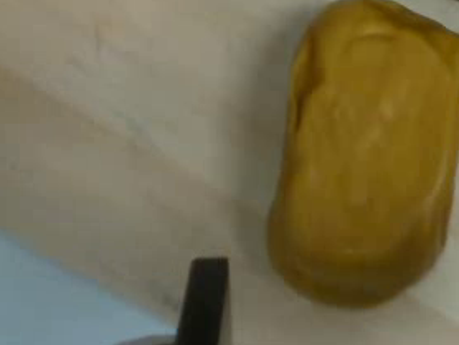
Side to side, the width of the brown potato near (369, 149) is about 4.9 centimeters.
End to end, the brown potato near (369, 149) spans about 9.1 centimeters.
